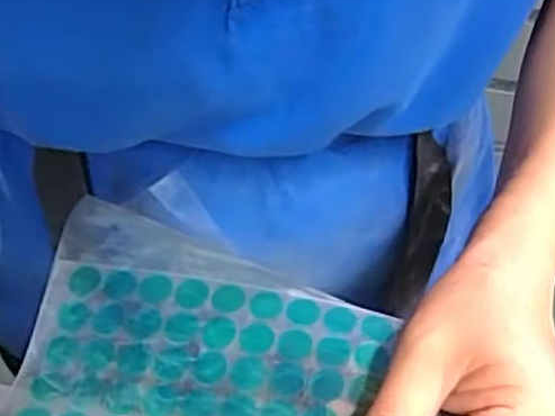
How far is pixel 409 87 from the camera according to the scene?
30.2cm

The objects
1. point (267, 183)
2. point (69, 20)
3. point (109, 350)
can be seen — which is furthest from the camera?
point (267, 183)

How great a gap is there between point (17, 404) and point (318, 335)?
10.0cm

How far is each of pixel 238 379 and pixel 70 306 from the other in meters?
0.067

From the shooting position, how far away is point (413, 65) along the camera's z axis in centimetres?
29.0

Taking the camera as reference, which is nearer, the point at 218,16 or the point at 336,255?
the point at 218,16

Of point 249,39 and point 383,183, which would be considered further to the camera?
point 383,183

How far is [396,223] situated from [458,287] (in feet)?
0.538

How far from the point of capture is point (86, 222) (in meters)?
0.293

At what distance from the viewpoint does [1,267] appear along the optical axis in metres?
0.429

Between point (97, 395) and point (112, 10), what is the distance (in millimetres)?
120

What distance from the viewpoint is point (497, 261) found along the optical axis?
24.4cm

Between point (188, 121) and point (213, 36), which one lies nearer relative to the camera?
point (213, 36)

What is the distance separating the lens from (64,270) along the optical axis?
0.283 metres

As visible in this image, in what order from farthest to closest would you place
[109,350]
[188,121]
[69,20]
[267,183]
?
[267,183], [188,121], [109,350], [69,20]

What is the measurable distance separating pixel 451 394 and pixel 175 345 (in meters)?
0.094

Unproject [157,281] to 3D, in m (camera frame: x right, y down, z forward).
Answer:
(-0.041, 0.026, 0.273)

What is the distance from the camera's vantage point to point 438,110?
0.334 metres

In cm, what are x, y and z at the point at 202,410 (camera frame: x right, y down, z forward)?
(-2.4, 6.5, 24.7)

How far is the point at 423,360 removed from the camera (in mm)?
222

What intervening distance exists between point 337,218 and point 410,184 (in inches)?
1.79

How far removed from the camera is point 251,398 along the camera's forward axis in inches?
9.66

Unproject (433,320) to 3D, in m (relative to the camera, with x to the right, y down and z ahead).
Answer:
(0.048, 0.035, 0.229)
